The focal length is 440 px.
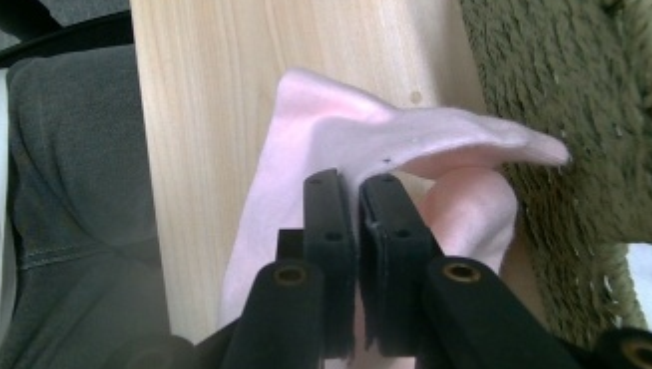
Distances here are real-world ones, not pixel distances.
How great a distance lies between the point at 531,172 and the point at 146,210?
28.4cm

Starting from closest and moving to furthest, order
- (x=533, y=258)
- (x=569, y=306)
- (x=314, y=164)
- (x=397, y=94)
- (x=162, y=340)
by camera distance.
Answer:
(x=162, y=340) → (x=314, y=164) → (x=569, y=306) → (x=533, y=258) → (x=397, y=94)

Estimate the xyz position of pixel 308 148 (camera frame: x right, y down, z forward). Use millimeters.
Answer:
(-7, -13, 159)

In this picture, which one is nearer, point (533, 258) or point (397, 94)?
point (533, 258)

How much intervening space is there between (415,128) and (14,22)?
0.53m

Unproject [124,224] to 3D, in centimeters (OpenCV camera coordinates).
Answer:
(-16.7, 3.3, 35.3)

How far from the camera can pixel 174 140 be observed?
24.1 cm

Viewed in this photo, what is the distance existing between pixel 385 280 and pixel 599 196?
9.0 cm

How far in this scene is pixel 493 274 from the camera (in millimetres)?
71

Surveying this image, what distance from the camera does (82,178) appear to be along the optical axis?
332mm

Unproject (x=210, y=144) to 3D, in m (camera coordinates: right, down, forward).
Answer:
(-0.064, -0.022, 0.237)

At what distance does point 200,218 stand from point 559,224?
0.558 ft

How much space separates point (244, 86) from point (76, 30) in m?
0.33

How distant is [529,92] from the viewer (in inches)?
6.57

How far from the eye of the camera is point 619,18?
10.4 cm

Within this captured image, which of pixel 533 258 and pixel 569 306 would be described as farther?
pixel 533 258

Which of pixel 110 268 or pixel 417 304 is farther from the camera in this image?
pixel 110 268

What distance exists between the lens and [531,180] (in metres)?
0.18

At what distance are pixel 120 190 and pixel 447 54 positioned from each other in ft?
0.86

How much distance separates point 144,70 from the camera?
0.815 ft

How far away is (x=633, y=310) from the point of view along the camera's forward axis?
0.13 metres

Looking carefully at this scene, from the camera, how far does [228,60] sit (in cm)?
24.2

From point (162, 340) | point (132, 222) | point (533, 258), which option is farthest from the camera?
point (132, 222)
